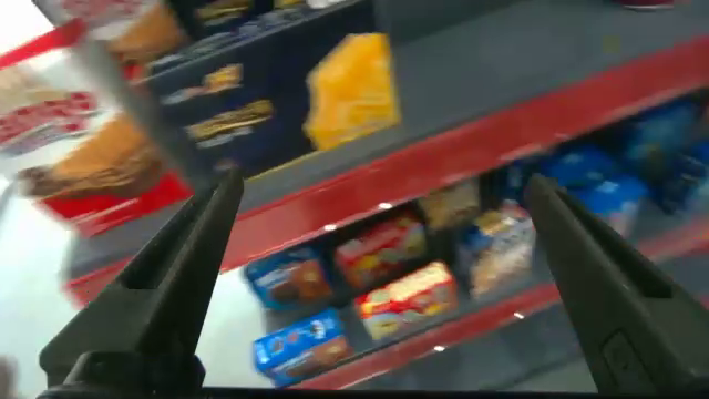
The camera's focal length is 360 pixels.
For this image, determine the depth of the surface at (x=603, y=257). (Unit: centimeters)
Roughly 8.7 cm from the viewpoint.
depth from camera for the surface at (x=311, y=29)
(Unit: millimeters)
Roughly 231 mm from the viewpoint.
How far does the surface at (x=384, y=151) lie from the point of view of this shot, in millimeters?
294 mm from the camera.
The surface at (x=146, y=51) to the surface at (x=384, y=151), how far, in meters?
It's about 0.309 m.
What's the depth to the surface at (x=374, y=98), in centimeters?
It's roughly 28.1 cm from the lens.
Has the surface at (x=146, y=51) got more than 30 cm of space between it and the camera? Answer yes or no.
Yes
